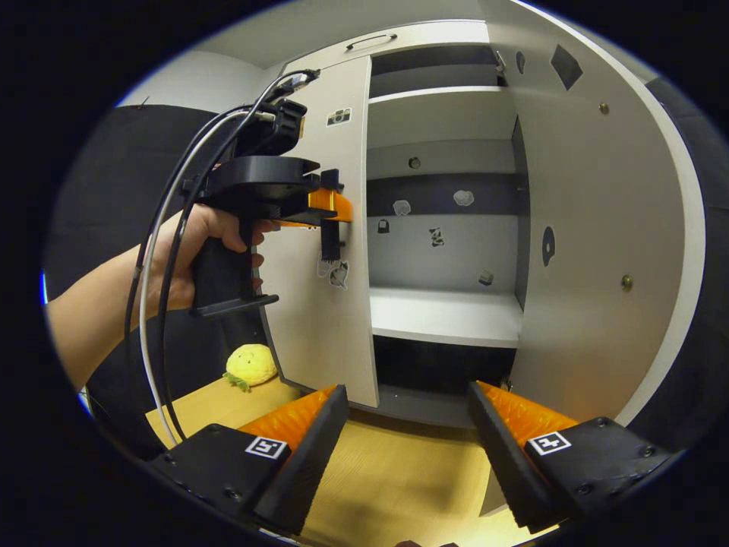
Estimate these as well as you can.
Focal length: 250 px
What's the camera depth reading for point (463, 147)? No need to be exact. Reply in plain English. Point (463, 147) sits about 48 cm away.
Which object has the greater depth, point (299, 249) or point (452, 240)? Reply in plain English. The more distant is point (452, 240).
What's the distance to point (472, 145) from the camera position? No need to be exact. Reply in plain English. I'd say 47 cm.
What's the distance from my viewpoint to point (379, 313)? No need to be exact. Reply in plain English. The depth is 45 cm.
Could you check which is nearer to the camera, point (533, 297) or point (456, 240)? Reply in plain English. I'd say point (533, 297).
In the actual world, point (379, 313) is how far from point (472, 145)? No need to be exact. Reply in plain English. approx 50 cm
